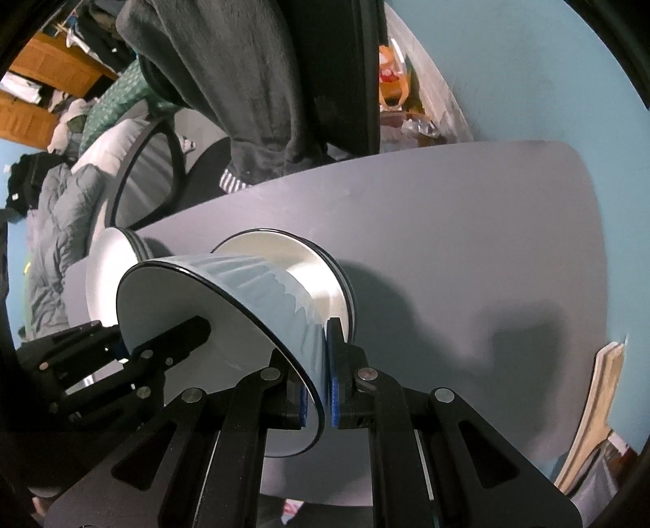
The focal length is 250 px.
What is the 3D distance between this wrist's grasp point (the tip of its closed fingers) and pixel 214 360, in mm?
78

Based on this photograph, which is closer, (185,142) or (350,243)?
(350,243)

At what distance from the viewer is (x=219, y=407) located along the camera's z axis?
0.067m

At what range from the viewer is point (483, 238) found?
7.11 inches

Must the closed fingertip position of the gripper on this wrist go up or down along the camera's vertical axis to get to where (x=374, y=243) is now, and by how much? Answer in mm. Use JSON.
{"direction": "up", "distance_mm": 53}

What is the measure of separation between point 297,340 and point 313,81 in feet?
1.002

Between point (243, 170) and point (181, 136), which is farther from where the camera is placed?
point (181, 136)

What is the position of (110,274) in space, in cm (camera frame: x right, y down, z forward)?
(-29.9, 1.7, 27.6)

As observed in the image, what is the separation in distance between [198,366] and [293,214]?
151 mm

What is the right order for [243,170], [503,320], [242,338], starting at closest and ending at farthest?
[242,338] → [503,320] → [243,170]

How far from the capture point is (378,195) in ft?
0.676

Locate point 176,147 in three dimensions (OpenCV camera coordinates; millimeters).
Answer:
(-330, -276, 486)

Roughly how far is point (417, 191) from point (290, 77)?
0.210 m

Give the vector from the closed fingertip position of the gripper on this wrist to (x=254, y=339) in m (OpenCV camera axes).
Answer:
(-0.039, 0.012, 0.021)

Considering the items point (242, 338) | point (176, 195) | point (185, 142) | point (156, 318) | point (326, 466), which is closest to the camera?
point (156, 318)

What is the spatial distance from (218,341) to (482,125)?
20.10 inches

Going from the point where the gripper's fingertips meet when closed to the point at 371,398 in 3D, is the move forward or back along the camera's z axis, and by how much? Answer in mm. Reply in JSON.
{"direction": "back", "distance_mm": 58}

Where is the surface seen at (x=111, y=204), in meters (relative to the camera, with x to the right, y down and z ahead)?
(-0.449, -0.131, 0.407)

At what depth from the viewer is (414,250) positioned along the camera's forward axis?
0.648ft

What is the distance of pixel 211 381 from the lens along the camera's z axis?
0.145 m

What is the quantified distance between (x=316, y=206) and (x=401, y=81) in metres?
0.628

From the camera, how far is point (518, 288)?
169 mm

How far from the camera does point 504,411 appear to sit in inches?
6.43

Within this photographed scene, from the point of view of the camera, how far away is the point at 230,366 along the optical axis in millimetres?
152

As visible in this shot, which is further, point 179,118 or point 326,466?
point 179,118

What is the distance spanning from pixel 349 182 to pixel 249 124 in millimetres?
276

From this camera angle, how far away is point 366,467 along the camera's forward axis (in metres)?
0.198
